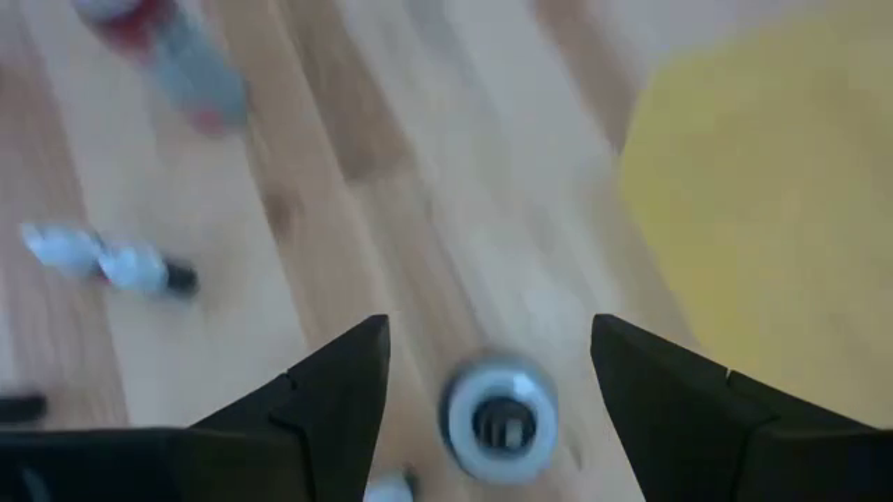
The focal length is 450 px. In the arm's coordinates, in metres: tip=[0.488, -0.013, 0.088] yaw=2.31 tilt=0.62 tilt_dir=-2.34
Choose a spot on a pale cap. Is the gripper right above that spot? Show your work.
Pale cap: pixel (501, 413)
Spot straight below the gripper: (480, 350)
Gap right in the picture ≈ 0.002 m
Gap up in the picture ≈ -0.020 m
Picture right, in the arm's axes = (cos(yaw), sin(yaw)) = (cos(2.31), sin(2.31)) = (-0.674, 0.739)
Picture up, in the arm's axes = (-sin(yaw), cos(yaw)) = (-0.739, -0.674)
Move = gap right × picture right + gap up × picture up = 0.002 × (-0.674, 0.739) + (-0.020) × (-0.739, -0.674) = (0.013, 0.015) m
Target = tip + move = (0.488, -0.013) + (0.013, 0.015) = (0.501, 0.002) m
Distance to move = √(0.013² + 0.015²) = 0.01985 m
Lined up (within 0.02 m)? 0.01985 < 0.02, so yes
